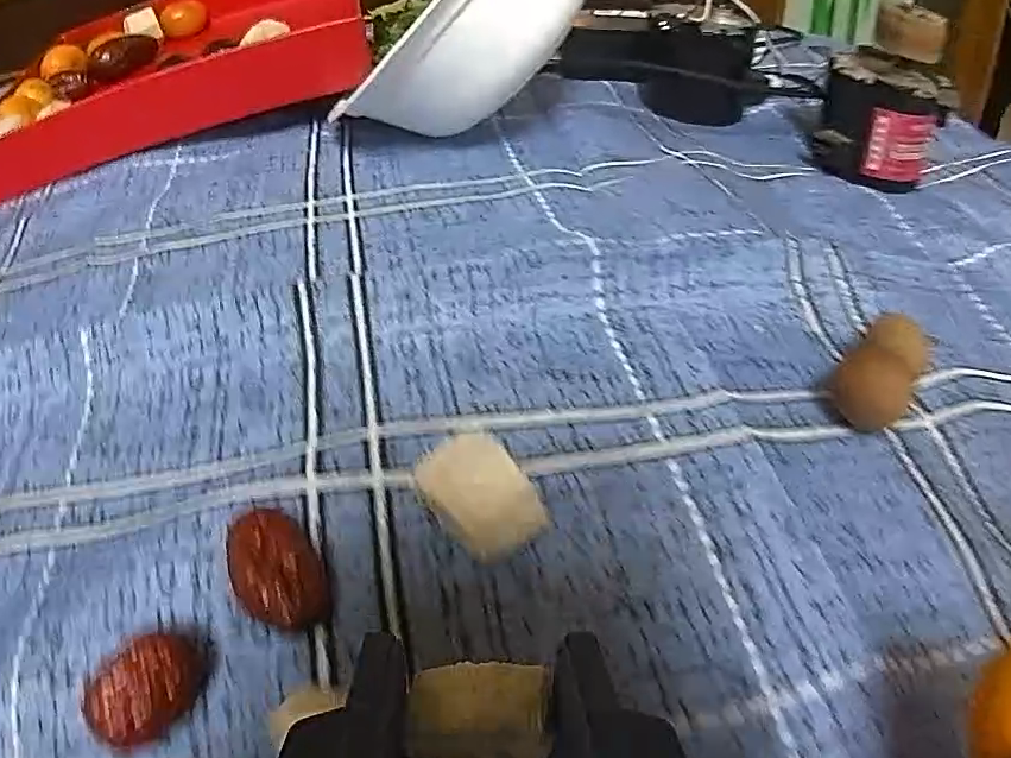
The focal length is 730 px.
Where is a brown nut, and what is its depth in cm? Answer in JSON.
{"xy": [278, 574], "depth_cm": 14.4}
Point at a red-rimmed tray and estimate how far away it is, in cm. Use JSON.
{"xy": [324, 54], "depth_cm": 29.5}
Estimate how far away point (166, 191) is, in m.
0.290
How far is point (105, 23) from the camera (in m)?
0.425
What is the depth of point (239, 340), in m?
0.210
